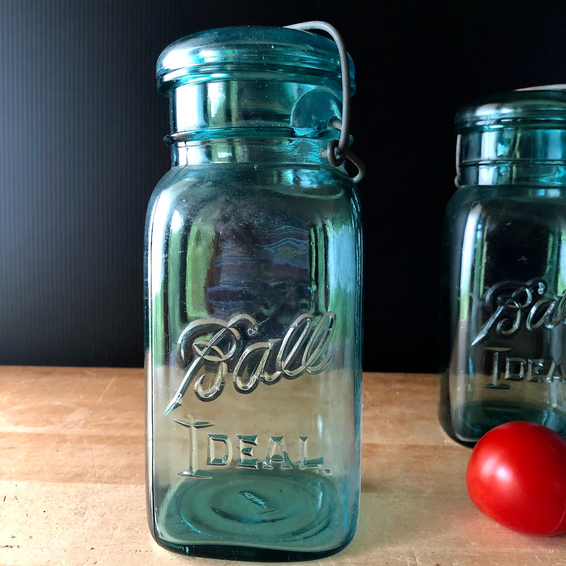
physical length of the glass jar lid seen at column 251, row 58: 81 millimeters.
the antique canning jar seen at column 252, row 304 real width: 93 millimeters.
real length of the antique canning jar seen at column 252, row 304: 234 millimeters.
distance from camera to the antique canning jar seen at column 252, row 304: 408 millimeters.
